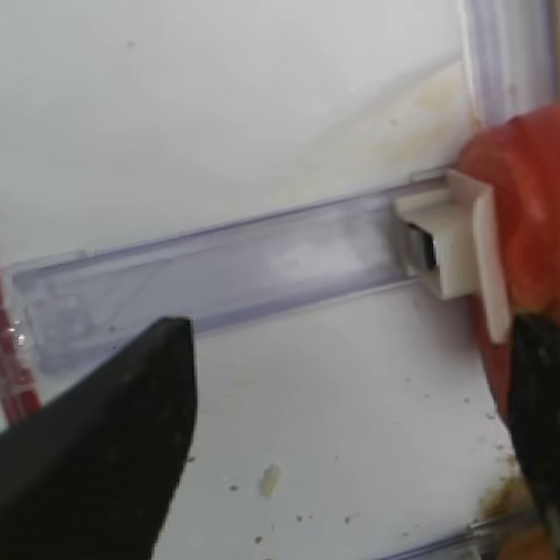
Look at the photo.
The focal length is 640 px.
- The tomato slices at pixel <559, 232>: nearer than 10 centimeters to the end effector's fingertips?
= Yes
